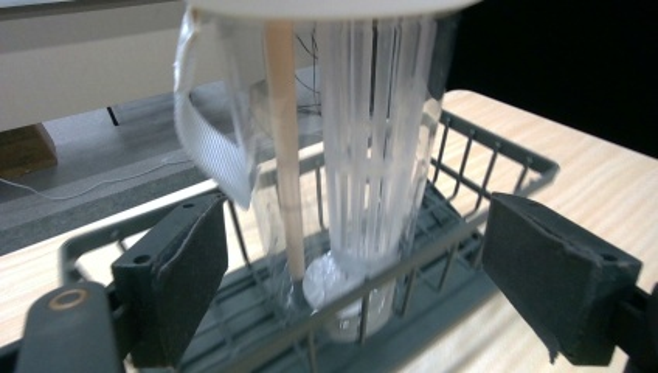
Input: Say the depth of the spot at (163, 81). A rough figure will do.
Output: The distance between the camera and the spot at (163, 81) comes out to 4 feet.
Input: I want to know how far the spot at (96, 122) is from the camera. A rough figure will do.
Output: In this image, the depth of the spot at (96, 122) is roughly 6 feet.
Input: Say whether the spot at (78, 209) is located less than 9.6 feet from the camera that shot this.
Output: yes
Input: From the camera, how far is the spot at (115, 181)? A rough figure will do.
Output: In camera coordinates, the spot at (115, 181) has a depth of 5 feet.
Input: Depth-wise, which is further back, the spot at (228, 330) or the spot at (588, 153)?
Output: Of the spot at (228, 330) and the spot at (588, 153), the one with the larger depth is the spot at (588, 153).
